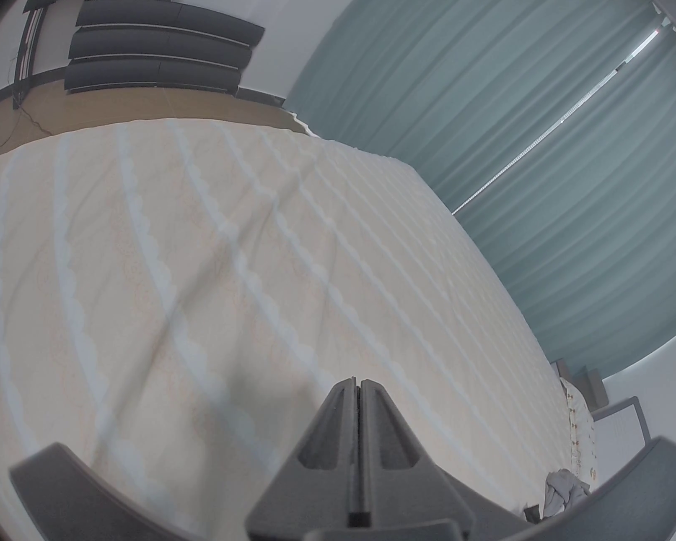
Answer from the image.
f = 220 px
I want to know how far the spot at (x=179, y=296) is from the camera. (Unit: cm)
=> ~15 centimeters
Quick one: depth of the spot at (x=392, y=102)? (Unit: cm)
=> ~114 centimeters
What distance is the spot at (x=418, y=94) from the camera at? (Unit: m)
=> ~1.03 meters
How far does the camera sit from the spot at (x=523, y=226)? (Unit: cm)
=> ~94 centimeters
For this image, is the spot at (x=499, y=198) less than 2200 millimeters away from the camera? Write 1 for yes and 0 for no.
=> 1
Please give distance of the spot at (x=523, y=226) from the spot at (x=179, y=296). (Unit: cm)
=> ~142 centimeters
